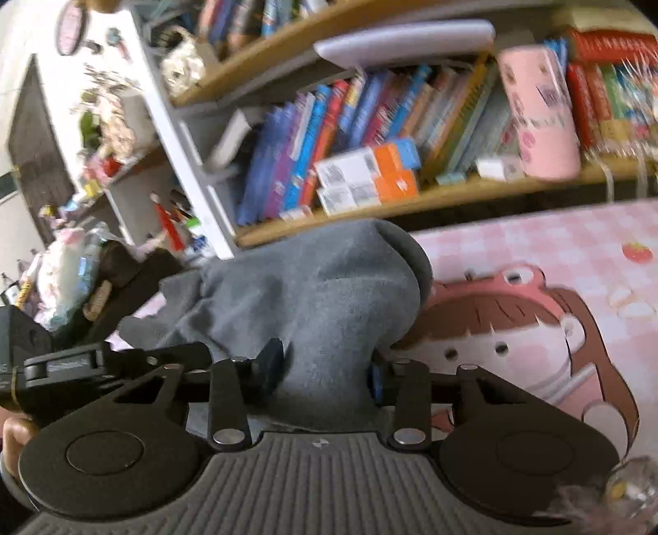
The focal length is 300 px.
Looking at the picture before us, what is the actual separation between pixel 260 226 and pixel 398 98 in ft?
1.12

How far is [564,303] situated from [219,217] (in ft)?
1.73

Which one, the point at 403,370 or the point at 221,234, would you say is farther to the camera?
the point at 221,234

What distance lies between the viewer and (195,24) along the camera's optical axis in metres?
0.38

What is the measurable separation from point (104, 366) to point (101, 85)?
890 mm

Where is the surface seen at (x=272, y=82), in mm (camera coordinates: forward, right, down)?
(496, -86, -364)

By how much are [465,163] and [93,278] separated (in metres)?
0.74

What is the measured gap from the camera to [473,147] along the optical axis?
37.7cm

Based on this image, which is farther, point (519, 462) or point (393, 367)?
point (393, 367)

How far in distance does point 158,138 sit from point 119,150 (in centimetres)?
9.8

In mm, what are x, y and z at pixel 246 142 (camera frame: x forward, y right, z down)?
(498, -125, -232)

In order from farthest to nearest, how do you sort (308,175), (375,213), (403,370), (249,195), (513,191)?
(249,195) → (308,175) → (375,213) → (513,191) → (403,370)

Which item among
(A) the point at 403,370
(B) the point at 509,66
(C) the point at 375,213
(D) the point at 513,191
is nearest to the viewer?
(A) the point at 403,370

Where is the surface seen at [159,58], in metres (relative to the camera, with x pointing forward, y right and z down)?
(0.411, -0.295, -0.402)

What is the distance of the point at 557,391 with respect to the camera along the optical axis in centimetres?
13.1

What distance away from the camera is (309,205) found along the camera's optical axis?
518 mm

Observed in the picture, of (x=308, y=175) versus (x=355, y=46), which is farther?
(x=308, y=175)

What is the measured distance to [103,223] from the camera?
25.13 inches

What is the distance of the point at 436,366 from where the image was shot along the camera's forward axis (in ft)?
0.64

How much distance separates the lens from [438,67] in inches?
13.66

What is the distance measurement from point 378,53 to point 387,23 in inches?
4.94

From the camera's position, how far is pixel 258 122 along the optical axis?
0.48 metres

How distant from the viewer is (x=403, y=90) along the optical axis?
0.38 meters
